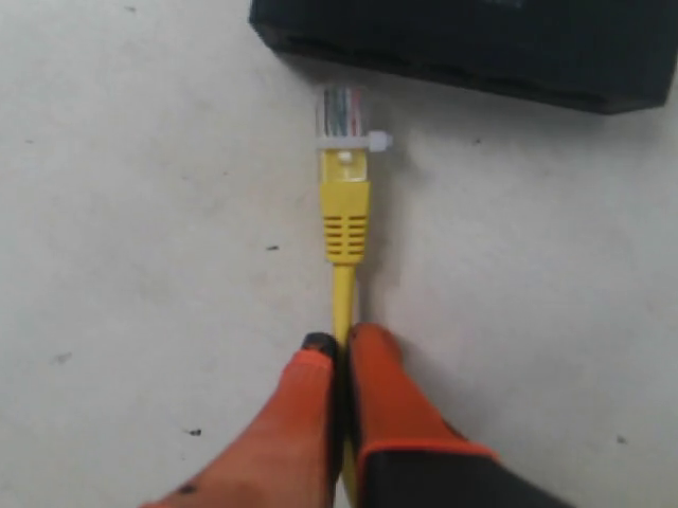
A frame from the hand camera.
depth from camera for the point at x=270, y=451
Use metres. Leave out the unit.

0.071

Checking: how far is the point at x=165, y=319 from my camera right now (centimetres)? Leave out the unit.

13.3

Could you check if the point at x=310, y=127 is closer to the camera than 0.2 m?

Yes.

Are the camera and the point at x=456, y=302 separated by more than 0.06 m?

Yes.

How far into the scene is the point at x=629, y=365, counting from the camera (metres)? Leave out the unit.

0.132

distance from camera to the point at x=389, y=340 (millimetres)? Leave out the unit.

129

